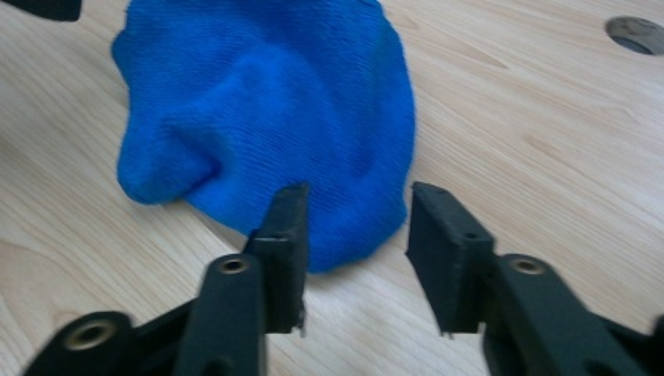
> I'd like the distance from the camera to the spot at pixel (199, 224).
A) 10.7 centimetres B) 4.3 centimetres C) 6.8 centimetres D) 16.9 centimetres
D
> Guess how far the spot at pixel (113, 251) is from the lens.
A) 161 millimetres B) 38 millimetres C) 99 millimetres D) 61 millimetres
A
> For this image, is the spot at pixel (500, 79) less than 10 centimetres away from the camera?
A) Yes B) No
B
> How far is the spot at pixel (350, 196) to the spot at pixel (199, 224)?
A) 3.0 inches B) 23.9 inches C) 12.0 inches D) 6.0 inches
A
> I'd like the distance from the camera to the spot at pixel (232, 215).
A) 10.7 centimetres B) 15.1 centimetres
B
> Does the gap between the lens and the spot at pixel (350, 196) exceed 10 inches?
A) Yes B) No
B
